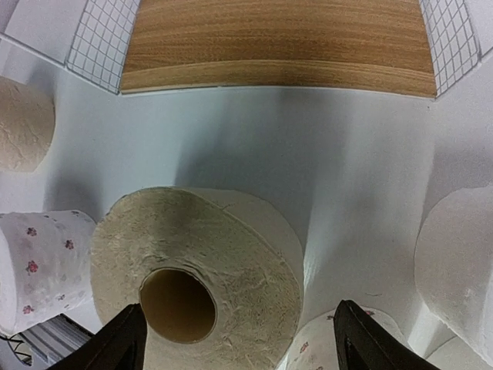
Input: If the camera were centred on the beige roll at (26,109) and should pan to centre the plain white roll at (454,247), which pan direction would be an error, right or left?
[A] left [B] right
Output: A
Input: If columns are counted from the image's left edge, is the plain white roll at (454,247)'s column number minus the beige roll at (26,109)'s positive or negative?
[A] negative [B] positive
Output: B
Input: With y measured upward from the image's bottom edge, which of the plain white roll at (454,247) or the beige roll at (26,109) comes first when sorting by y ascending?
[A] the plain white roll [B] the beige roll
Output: A
